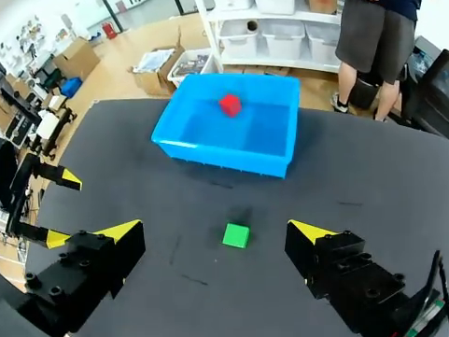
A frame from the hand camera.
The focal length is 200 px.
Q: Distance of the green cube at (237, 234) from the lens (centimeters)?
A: 25.1 cm
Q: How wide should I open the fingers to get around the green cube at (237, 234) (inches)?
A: 1.2 in
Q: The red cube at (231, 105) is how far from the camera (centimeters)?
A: 36.2 cm
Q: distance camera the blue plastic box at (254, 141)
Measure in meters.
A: 0.346 m
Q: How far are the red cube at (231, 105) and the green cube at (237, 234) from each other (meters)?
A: 0.230 m
